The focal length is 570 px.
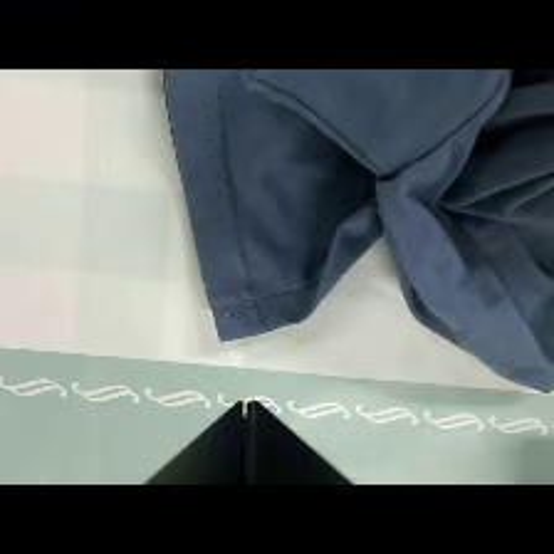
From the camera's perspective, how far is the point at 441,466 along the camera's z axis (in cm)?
30.5

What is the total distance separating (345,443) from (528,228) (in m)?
0.14

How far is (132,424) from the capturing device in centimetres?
29.1

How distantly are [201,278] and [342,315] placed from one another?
72 mm

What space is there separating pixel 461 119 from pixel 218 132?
0.10 meters

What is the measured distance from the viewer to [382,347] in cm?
28.5

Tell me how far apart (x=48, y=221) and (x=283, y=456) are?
16.9 centimetres

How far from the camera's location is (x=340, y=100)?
0.24 meters

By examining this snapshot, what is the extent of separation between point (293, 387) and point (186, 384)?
0.177ft

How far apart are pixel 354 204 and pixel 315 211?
0.72 inches

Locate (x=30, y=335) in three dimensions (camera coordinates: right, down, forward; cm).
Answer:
(-10.2, 1.3, 27.5)

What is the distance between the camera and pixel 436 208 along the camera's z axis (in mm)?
258

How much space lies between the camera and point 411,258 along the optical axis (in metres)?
0.25

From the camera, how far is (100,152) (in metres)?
0.25

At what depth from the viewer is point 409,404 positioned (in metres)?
0.29

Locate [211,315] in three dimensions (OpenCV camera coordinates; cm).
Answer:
(-1.4, 0.4, 27.6)

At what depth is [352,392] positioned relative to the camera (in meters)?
0.29

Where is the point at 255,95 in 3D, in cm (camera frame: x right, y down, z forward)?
(0.7, -9.3, 24.7)
